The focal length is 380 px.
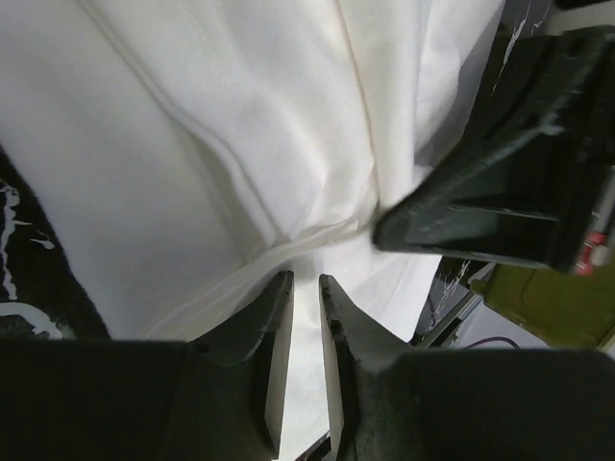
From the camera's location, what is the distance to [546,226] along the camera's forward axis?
16.7 cm

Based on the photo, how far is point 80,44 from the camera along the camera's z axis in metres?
0.072

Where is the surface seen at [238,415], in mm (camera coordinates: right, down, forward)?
(-10, 27, 55)

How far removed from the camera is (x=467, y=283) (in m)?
0.541

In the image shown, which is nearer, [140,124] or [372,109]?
[140,124]

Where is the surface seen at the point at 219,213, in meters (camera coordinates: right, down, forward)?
(-0.028, -0.006, 0.118)

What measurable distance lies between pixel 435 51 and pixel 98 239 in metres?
0.146

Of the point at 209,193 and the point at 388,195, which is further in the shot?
the point at 388,195

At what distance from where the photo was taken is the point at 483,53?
19.9 cm

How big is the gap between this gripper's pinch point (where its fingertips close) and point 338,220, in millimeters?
30

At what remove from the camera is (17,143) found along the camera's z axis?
7.3 cm

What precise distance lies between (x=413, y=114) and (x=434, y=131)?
0.049 m

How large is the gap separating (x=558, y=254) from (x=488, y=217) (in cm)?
3.2

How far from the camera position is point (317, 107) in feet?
0.404

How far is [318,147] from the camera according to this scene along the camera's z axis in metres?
0.132

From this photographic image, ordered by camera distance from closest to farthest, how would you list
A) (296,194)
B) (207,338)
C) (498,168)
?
(207,338) → (296,194) → (498,168)

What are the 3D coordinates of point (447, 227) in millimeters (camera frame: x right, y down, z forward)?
(64, -3, 172)

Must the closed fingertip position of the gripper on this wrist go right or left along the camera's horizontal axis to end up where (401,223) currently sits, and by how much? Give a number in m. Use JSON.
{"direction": "right", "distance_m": 0.043}

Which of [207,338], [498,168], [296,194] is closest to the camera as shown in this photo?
[207,338]

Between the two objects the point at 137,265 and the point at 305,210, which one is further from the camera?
the point at 305,210

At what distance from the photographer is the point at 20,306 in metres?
0.089

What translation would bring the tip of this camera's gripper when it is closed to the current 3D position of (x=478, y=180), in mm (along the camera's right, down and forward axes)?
(76, -43, 15)

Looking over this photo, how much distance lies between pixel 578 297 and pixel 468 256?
1.238 ft

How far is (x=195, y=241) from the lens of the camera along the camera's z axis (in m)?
0.116

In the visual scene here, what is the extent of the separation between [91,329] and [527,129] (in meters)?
0.175

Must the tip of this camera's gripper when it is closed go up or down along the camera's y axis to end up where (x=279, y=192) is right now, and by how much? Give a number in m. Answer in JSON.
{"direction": "up", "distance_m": 0.033}

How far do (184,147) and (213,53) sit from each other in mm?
25
